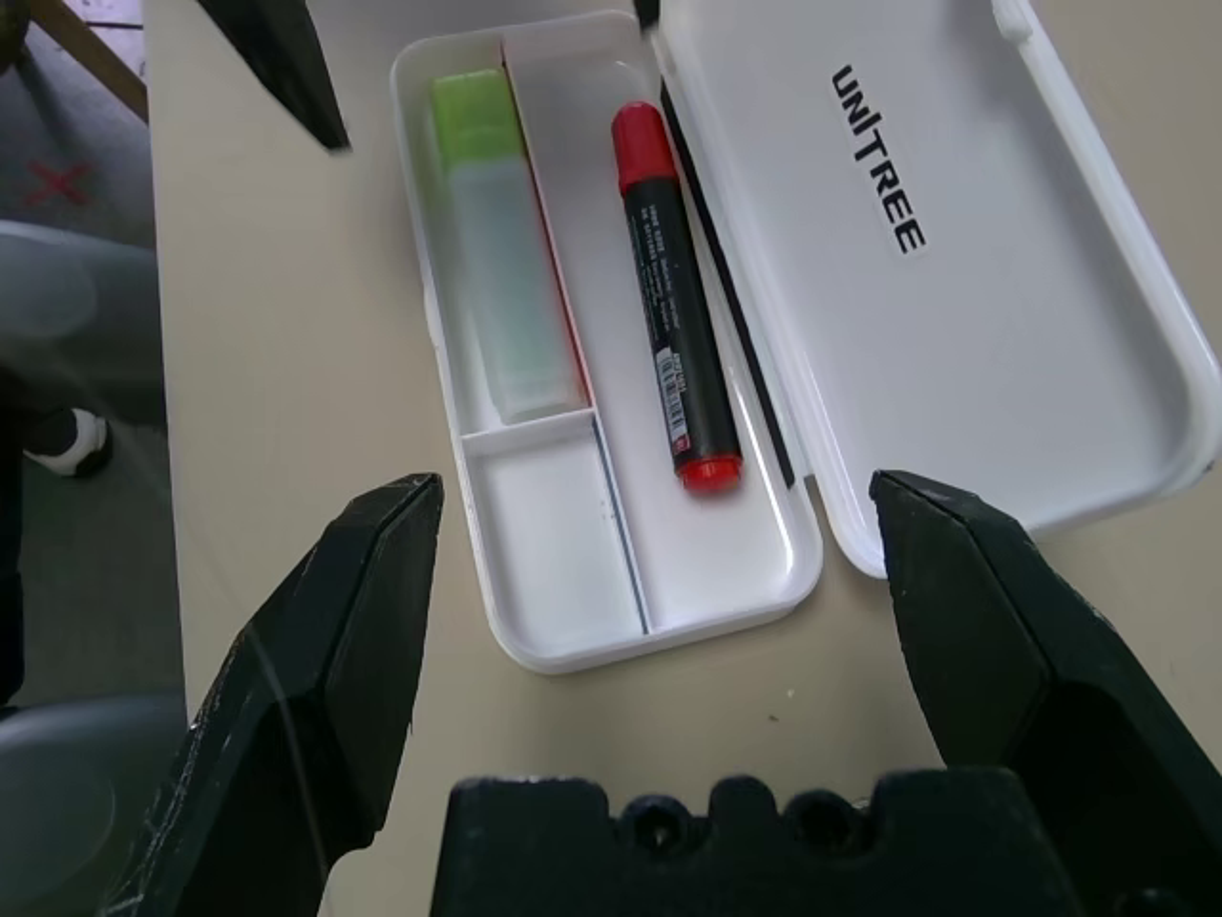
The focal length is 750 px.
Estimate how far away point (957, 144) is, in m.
0.162
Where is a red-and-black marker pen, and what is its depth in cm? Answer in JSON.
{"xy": [674, 298], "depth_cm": 21.0}
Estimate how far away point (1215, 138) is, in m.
0.249
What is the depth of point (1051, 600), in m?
0.083
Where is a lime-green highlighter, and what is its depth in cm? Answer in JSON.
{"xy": [491, 232], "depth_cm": 22.3}
